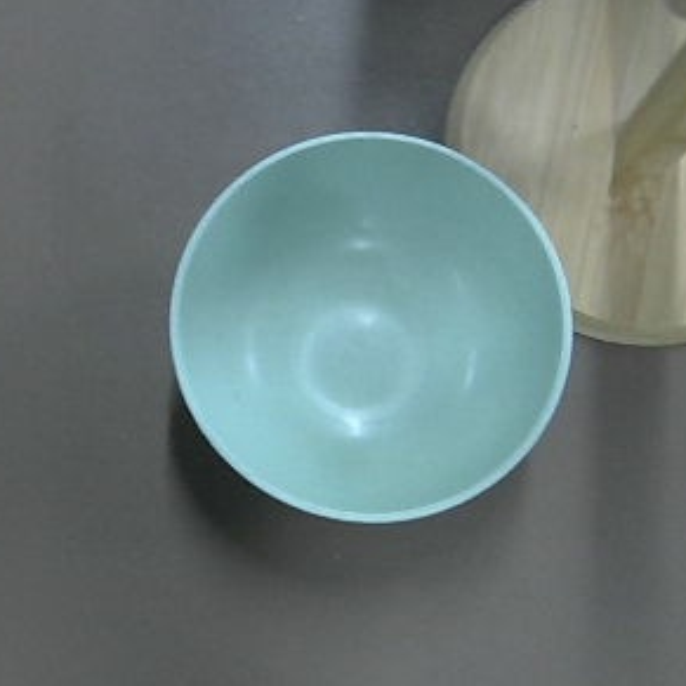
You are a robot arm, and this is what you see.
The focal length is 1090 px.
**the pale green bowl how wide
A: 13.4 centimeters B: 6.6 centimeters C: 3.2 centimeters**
A

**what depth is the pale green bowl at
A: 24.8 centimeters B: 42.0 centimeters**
B

